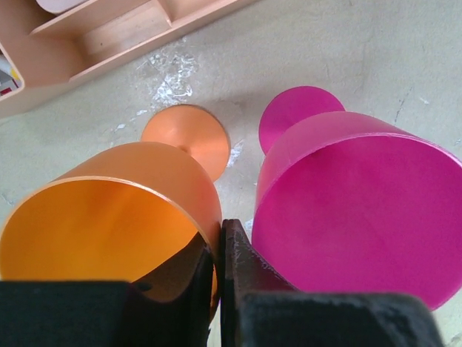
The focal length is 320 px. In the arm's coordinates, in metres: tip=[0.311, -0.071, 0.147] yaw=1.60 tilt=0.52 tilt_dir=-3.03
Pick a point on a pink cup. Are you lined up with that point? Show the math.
Pink cup: pixel (371, 215)
Spot straight below the gripper: (239, 153)
Gap right in the image ≈ 0.076 m
Gap up in the image ≈ -0.003 m
Image right, in the arm's axes = (cos(yaw), sin(yaw)) = (cos(1.60), sin(1.60)) = (-0.029, 1.000)
Image up, in the arm's axes = (-sin(yaw), cos(yaw)) = (-1.000, -0.029)
Move = gap right * image right + gap up * image up = 0.076 * (-0.029, 1.000) + (-0.003) * (-1.000, -0.029) = (0.001, 0.076) m
Target = tip + move = (0.311, -0.071) + (0.001, 0.076) = (0.312, 0.005) m
Distance to move = sqrt(0.001^2 + 0.076^2) = 0.076 m
Lined up (within 0.02 m)? 0.076 >= 0.02, so no
